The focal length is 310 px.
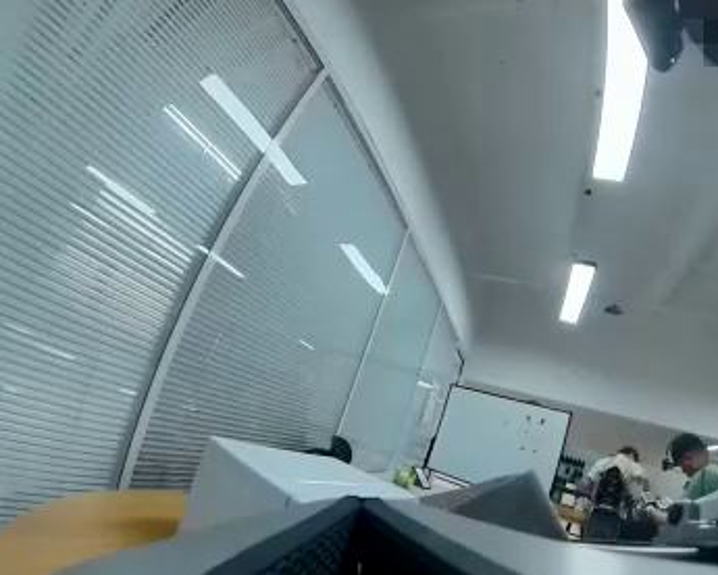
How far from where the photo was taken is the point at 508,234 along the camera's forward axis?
3226 mm

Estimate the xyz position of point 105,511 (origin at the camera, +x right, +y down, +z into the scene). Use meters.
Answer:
(-0.550, 0.451, 0.444)

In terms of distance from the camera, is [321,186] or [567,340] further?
[567,340]

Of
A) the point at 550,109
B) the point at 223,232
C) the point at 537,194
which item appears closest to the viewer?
the point at 223,232

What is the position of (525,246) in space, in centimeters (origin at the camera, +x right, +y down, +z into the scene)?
(182.7, -49.4, 329.5)

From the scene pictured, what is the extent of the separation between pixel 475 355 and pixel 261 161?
3970 mm

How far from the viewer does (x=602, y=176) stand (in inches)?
63.92

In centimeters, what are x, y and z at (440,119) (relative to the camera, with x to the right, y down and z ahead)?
(64.1, -135.9, 242.3)

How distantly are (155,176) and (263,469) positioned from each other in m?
0.759

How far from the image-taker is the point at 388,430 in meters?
2.081

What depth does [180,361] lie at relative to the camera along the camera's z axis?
31.99 inches

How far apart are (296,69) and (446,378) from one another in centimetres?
305.1

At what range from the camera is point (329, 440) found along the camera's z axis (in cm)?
147.1

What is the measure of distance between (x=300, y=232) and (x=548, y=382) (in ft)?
12.811

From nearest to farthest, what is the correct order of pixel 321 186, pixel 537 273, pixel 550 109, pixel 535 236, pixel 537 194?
pixel 321 186 → pixel 550 109 → pixel 537 194 → pixel 535 236 → pixel 537 273

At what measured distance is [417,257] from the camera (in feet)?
7.235

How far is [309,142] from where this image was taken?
3.960 feet

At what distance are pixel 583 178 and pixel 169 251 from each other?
298.6 centimetres

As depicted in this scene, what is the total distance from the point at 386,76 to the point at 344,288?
1.287m

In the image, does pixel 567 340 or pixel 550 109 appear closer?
pixel 550 109

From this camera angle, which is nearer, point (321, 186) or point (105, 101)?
point (105, 101)

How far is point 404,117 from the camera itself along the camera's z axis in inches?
75.91

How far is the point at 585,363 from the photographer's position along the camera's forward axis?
3.560 metres
